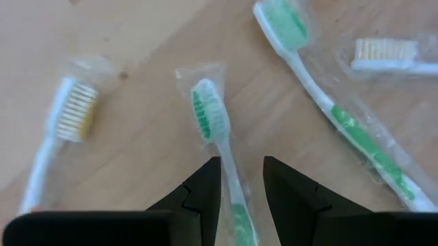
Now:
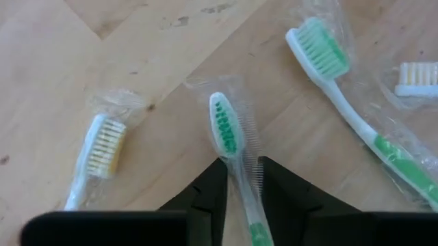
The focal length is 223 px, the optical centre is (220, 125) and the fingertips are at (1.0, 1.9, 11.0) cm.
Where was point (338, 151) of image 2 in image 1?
[299, 120]
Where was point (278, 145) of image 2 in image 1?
[244, 115]
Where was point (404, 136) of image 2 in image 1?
[358, 107]
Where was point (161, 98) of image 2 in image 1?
[133, 66]
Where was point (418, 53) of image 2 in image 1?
[374, 32]
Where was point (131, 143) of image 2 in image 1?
[102, 109]
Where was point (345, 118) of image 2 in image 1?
[307, 89]
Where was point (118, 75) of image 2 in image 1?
[90, 41]
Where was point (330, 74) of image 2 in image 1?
[293, 46]
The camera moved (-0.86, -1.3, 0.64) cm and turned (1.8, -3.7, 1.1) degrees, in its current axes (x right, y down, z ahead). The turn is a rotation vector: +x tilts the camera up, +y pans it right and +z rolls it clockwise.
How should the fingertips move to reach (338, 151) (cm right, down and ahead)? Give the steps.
Match in image 1: (299, 120)
Lens distortion: small
Corrected for the turn = (299, 120) rotated by (-1.8, 3.7, -1.1) degrees = (316, 125)
Disparity in y = 125 - 151 = -26 px
Pixels from centre = 125 - 125 = 0 px
Depth = (focal length × move down - pixels from centre × move ahead) / disparity = (223 × (-1.3) - 0 × 0.64) / (-26) = (-289.9 - 0) / (-26) = -289.9 / (-26) = 11.1 cm
Right of the camera = (x - centre x) × depth / focal length = (338 - 220) × 11.1 / 223 = 5.9 cm
Down from the camera = (y - centre y) × depth / focal length = (151 - 125) × 11.1 / 223 = 1.3 cm
Offset = (right, down, depth) - fingertips = (5.9, 1.3, 11.1) - (1.0, 1.9, 11.0) = (4.9, -0.6, 0.1) cm
Would closing now pinch that exact spot? maybe
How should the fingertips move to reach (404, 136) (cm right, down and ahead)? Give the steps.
Match in image 1: (358, 107)
Lens distortion: small
Corrected for the turn = (358, 107) rotated by (-1.8, 3.7, -1.1) degrees = (378, 111)
Disparity in x = 378 - 404 = -26 px
Pixels from centre = 378 - 220 = 158 px
Depth = (focal length × move right - pixels from centre × move ahead) / disparity = (223 × (-0.86) - 158 × 0.64) / (-26) = (-191.78 - 101.12) / (-26) = -292.9 / (-26) = 11.3 cm
Right of the camera ≈ 9.5 cm
Down from the camera ≈ 0.6 cm
Offset = (right, down, depth) - fingertips = (9.5, 0.6, 11.3) - (1.0, 1.9, 11.0) = (8.5, -1.3, 0.3) cm
Would closing now pinch that exact spot? no
